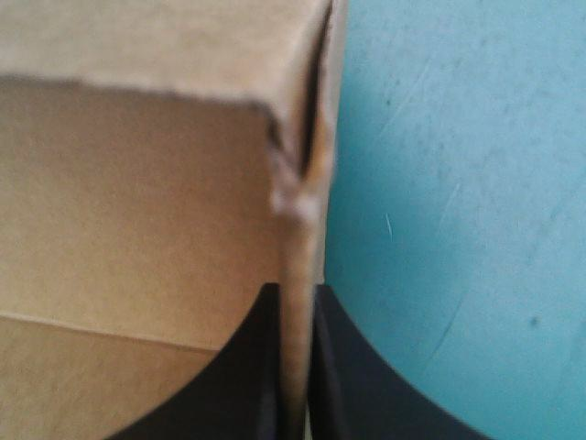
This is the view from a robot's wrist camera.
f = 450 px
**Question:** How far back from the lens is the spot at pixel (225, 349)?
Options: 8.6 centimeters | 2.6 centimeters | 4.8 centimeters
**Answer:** 8.6 centimeters

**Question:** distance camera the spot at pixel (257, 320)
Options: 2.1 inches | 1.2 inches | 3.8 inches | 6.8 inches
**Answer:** 3.8 inches

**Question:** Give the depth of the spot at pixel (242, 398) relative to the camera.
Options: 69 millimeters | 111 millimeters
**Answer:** 69 millimeters

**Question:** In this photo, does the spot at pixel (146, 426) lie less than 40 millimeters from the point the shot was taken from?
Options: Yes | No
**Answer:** No

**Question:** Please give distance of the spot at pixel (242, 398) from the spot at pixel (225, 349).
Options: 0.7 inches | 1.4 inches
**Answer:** 0.7 inches

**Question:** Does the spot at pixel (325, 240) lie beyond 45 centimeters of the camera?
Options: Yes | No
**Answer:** No

